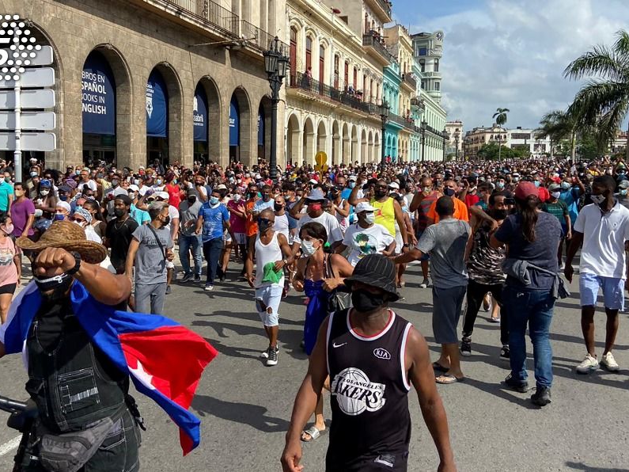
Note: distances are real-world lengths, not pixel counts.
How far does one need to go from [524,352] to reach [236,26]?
80.3 ft

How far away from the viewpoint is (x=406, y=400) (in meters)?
2.69

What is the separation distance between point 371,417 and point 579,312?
6877 mm

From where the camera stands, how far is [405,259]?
17.4 ft

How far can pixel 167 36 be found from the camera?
71.7 feet

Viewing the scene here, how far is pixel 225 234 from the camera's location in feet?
36.6

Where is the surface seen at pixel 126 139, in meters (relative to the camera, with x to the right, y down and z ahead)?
(-6.23, -3.18, 20.13)

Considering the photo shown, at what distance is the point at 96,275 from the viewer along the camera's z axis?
8.11 feet

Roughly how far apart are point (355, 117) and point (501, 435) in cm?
4535

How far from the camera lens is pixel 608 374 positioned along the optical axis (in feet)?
19.5

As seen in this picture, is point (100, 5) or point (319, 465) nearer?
point (319, 465)

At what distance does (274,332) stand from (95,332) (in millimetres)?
3692

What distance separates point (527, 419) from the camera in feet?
15.9

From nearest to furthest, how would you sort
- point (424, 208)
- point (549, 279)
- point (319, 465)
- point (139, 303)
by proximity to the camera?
1. point (319, 465)
2. point (549, 279)
3. point (139, 303)
4. point (424, 208)

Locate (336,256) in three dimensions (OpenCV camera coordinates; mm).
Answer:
(185, 170, 5172)

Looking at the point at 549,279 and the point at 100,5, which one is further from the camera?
the point at 100,5

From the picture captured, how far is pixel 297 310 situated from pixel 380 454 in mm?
6190

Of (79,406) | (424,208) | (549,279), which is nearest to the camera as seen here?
(79,406)

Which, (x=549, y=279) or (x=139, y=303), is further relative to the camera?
(x=139, y=303)

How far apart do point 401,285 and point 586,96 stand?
58.8 ft

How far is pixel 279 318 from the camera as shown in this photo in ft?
26.9

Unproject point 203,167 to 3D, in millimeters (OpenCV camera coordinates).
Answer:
(-4167, -2573, 22977)

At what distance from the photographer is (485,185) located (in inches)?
454
